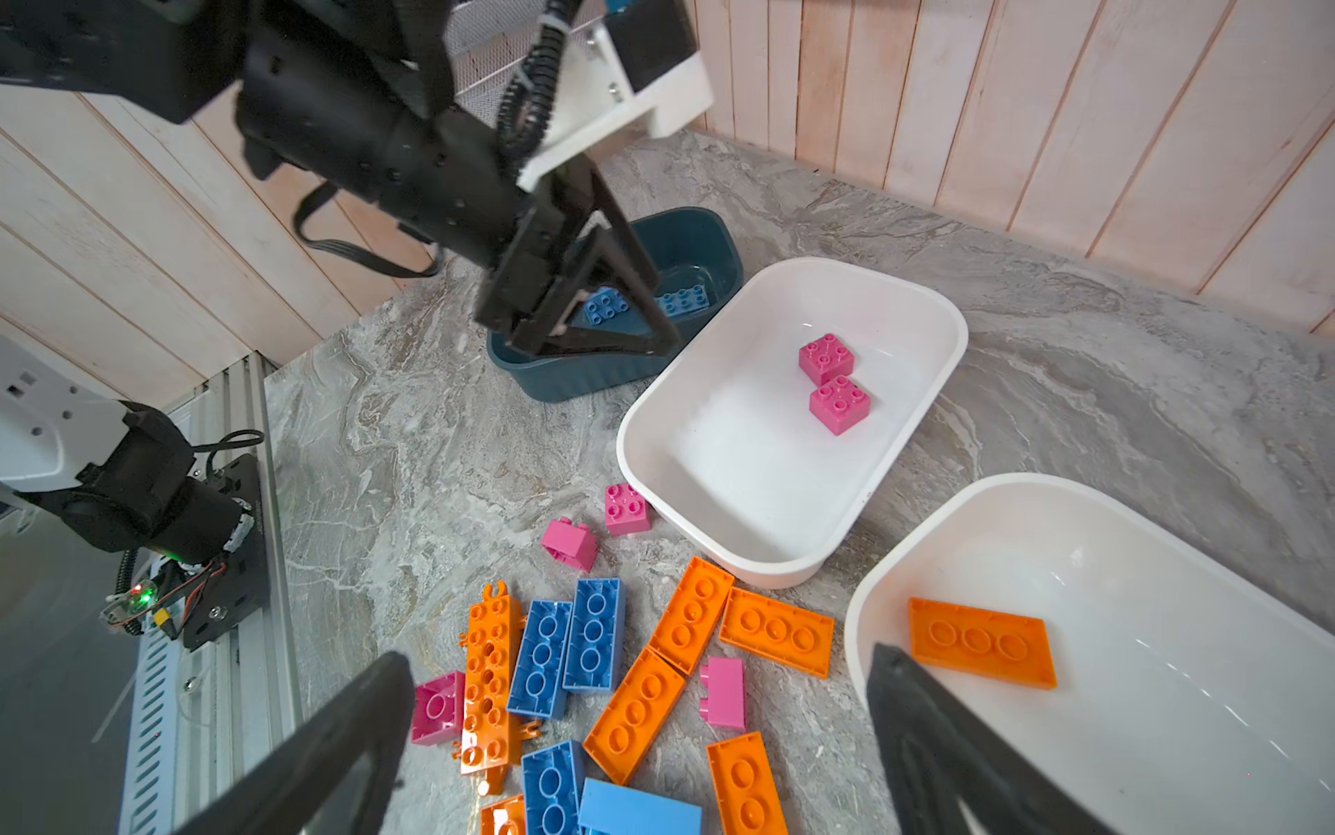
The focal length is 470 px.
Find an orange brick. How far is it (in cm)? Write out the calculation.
Position in the image: (642, 703)
Opposite edges: (609, 701), (658, 731)
Size in pixels = √((658 − 609)² + (731 − 701)²) = 57 px
Real size ≈ 3.4 cm
Depth = focal length × real size ÷ size in pixels = 470 × 3.4 ÷ 57 = 28.0 cm
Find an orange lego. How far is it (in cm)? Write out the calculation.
Position in the image: (966, 639)
Opposite edges: (978, 674), (989, 610)
Size in pixels = √((989 − 978)² + (674 − 610)²) = 65 px
Real size ≈ 3.3 cm
Depth = focal length × real size ÷ size in pixels = 470 × 3.3 ÷ 65 = 23.9 cm
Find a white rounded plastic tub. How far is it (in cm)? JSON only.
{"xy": [734, 462], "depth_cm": 37.2}
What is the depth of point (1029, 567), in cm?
27.5
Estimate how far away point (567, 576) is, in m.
0.355
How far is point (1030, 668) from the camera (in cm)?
24.3
